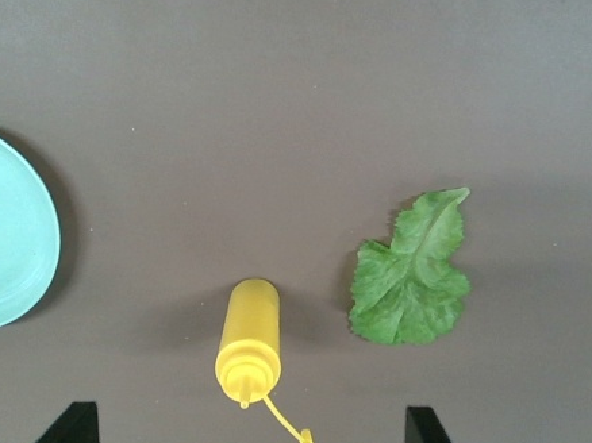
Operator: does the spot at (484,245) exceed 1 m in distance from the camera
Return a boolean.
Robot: false
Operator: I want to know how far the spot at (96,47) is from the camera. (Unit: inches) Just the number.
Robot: 18
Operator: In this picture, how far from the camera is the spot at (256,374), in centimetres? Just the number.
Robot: 36
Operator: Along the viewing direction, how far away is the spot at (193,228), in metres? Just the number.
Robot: 0.49
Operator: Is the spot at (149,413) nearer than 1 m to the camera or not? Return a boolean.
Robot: true
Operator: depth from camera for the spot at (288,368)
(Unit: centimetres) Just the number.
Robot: 53
